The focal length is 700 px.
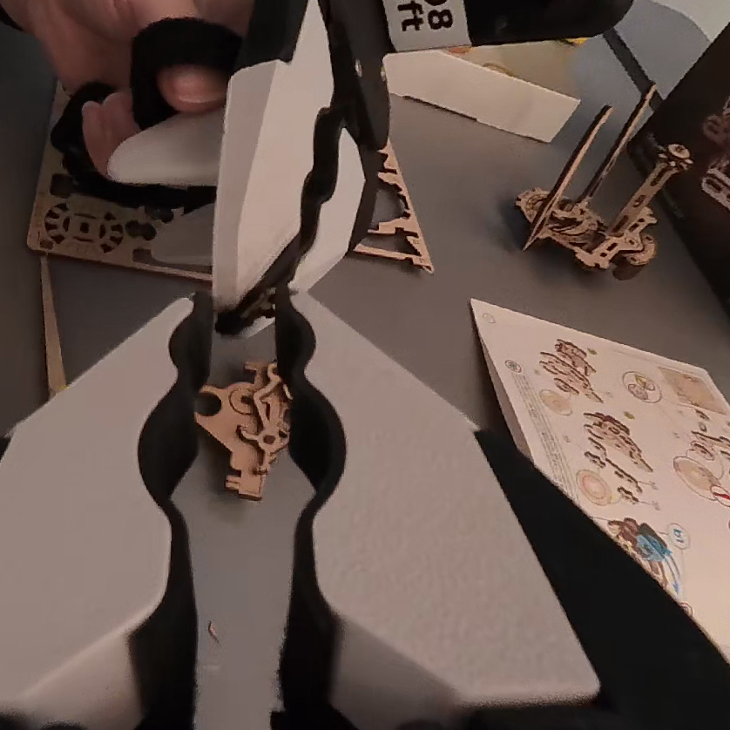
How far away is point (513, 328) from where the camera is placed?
0.35m

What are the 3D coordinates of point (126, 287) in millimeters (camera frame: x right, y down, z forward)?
(-94, -31, 259)

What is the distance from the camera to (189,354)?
117 mm

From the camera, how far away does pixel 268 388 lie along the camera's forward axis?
24.3cm

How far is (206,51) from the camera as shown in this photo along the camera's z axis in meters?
0.19

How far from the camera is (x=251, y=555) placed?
0.22m

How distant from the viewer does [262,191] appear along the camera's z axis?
0.16 meters

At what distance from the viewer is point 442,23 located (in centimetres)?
25.0

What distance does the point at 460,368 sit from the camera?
319 mm

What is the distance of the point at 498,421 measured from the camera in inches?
12.16
